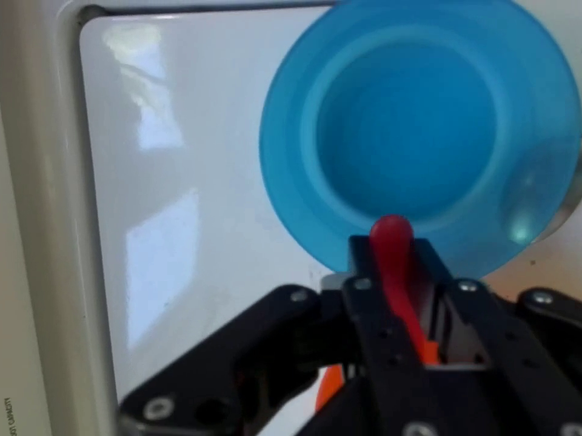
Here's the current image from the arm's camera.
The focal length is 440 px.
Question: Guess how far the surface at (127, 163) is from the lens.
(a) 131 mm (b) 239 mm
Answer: (b) 239 mm

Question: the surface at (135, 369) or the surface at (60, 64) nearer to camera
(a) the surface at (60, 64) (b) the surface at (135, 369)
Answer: (a) the surface at (60, 64)

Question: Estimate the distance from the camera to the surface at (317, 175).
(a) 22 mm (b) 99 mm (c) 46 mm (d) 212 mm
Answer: (d) 212 mm

